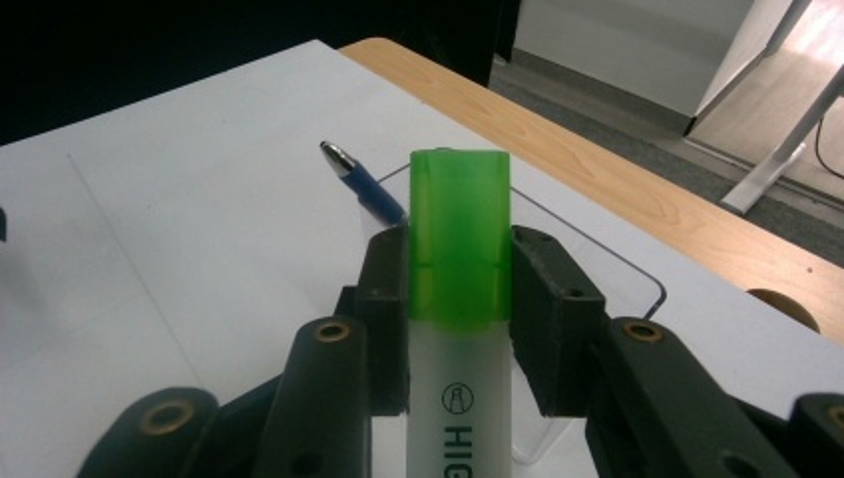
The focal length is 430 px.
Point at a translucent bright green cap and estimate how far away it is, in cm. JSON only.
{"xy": [458, 178], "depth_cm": 9.0}
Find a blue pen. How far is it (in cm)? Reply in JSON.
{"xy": [377, 200], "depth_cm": 20.0}
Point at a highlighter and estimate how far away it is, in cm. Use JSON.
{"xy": [458, 279], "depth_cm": 9.0}
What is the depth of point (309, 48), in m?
0.52
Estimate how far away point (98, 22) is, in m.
0.68
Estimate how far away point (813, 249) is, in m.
1.14
